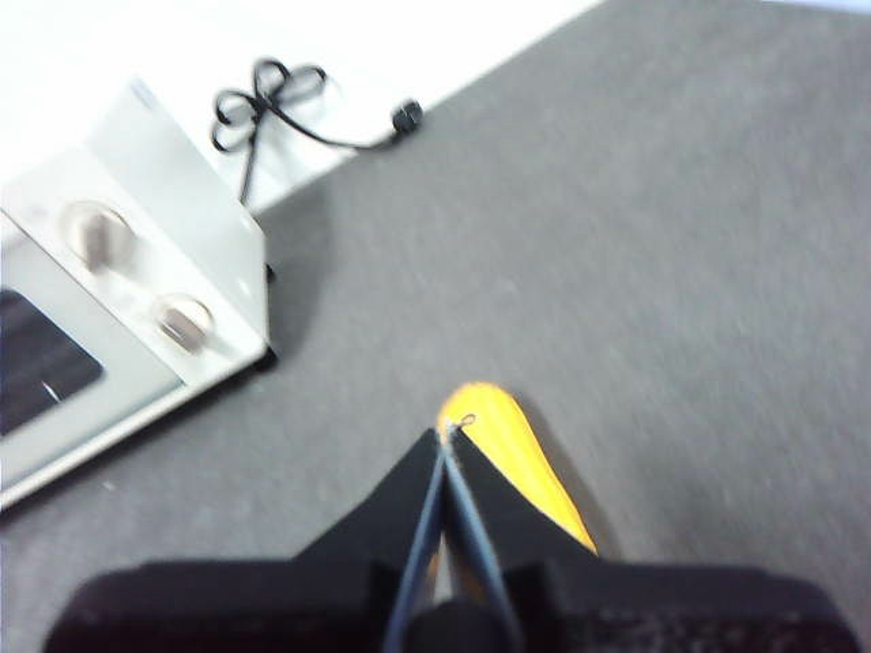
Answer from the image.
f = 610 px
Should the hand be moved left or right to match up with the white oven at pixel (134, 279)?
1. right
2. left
2
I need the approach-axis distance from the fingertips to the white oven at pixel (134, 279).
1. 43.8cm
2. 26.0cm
2
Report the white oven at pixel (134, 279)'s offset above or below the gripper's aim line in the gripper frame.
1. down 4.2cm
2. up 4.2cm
1
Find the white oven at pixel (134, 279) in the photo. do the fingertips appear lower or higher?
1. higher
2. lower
2
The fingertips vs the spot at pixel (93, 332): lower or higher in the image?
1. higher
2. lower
2
